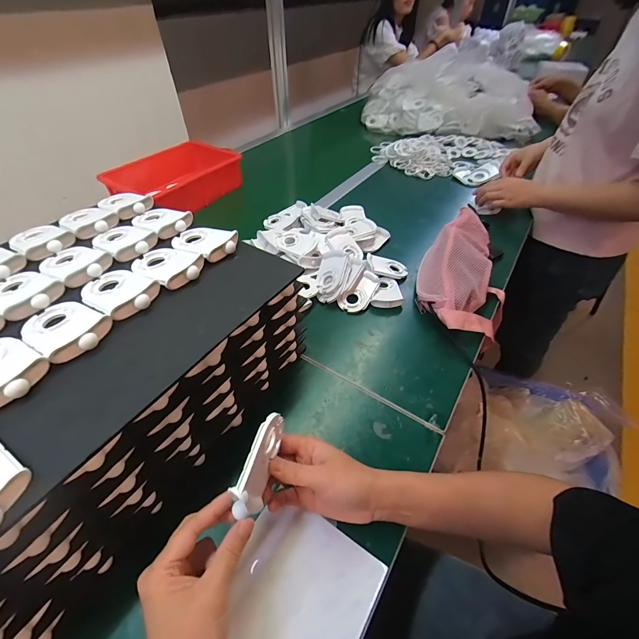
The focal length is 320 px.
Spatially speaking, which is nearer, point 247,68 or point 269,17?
point 269,17

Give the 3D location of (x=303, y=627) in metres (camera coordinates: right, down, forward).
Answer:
(-0.014, 0.282, 0.293)

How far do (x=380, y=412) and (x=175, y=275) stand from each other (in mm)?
310

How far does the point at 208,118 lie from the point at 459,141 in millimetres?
924

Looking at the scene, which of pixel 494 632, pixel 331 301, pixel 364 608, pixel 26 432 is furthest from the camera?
pixel 331 301

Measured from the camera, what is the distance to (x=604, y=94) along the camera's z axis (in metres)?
0.591

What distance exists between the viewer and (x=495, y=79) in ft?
3.828

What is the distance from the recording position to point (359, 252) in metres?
0.647

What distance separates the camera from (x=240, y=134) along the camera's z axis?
4.102ft

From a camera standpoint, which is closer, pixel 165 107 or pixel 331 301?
pixel 331 301

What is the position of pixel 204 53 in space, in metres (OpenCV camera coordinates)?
(-0.389, -0.895, 1.080)

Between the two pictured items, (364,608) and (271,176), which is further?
(271,176)

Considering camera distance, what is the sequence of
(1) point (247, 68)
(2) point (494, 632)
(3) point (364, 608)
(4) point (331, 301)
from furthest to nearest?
(1) point (247, 68) → (4) point (331, 301) → (2) point (494, 632) → (3) point (364, 608)

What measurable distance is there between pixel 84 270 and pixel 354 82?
6.938ft

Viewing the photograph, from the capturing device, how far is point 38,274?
0.363 meters

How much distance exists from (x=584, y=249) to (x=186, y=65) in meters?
1.342

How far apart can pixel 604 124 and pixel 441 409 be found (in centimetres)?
60.7

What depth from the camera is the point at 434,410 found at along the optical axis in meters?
0.436

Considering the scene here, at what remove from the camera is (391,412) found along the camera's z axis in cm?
43.7

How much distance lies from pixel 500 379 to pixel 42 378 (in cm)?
122.1

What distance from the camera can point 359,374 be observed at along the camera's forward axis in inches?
18.81

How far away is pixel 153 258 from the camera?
0.388m

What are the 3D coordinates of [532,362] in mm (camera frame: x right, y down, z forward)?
(701, 141, 1054)
